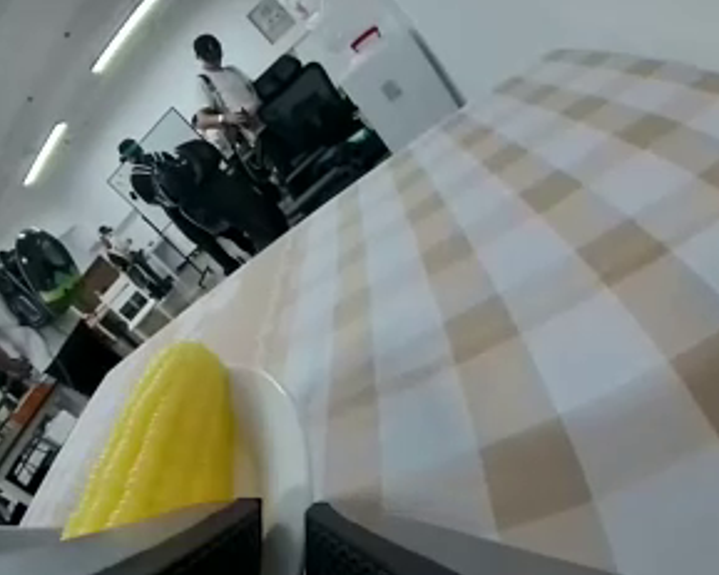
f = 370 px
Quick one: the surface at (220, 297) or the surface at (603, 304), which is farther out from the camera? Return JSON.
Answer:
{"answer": "surface at (220, 297)"}
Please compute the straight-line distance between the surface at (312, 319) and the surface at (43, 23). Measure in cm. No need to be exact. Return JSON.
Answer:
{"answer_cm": 379}
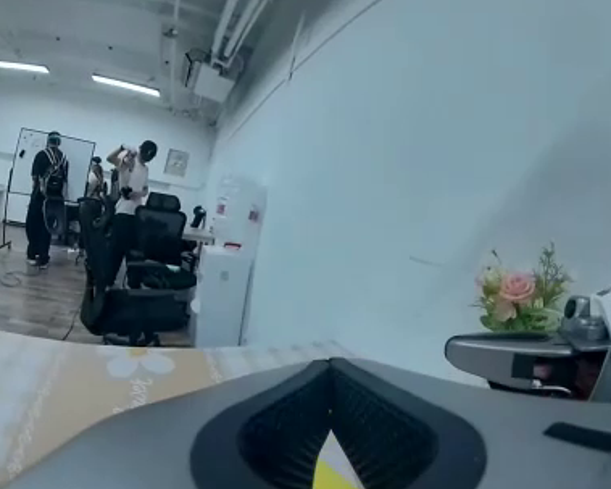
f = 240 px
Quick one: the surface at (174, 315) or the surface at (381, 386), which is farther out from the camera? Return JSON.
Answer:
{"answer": "surface at (174, 315)"}
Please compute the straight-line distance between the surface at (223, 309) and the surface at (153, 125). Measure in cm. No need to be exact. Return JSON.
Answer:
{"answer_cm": 361}
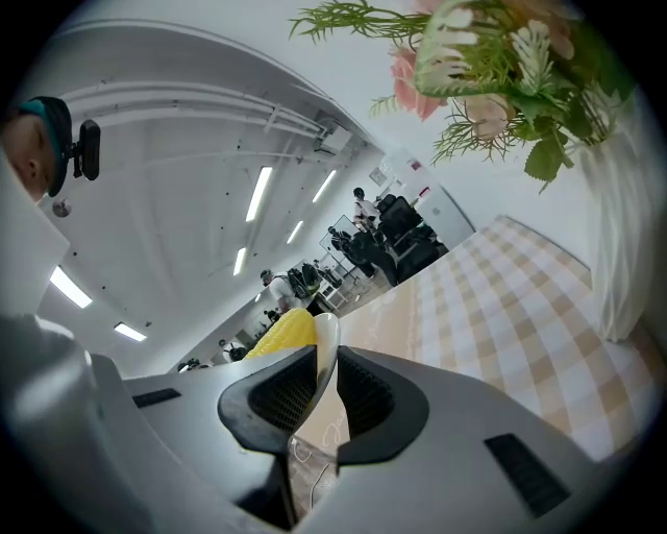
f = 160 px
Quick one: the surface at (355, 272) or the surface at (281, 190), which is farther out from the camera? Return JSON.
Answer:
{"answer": "surface at (355, 272)"}
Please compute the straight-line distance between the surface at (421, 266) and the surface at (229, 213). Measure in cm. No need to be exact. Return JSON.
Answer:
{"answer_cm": 318}
